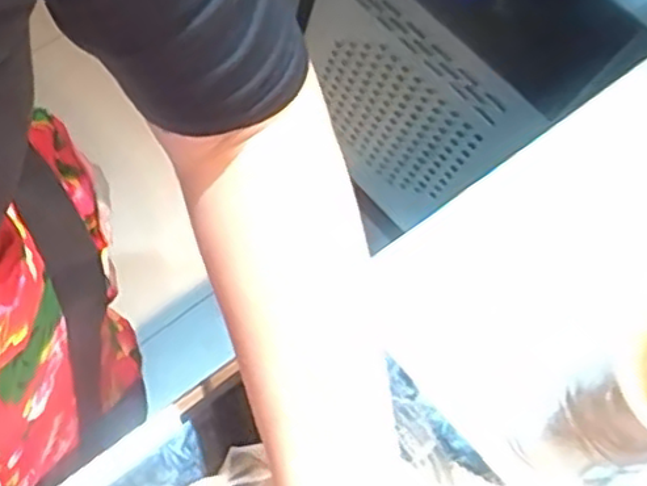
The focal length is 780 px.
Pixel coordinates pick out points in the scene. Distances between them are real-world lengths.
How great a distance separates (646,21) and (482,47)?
202 mm

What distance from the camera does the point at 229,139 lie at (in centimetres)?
35.6

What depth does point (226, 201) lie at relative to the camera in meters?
0.358

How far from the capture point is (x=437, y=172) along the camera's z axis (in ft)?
3.469

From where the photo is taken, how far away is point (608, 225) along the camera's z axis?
63.0cm

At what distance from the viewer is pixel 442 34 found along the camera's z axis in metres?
0.928

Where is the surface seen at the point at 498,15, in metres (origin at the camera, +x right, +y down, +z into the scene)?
(0.168, -0.234, 0.847)

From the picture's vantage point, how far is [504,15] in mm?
843

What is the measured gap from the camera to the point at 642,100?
653 mm

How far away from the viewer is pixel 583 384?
43.6cm

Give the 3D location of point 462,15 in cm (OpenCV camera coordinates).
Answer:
(14.1, -24.7, 88.6)

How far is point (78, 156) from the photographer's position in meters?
0.455

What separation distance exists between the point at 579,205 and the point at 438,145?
0.417 m

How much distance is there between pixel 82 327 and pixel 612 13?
0.538 meters

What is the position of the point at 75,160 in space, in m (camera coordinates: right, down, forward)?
(-0.150, -0.049, 0.454)
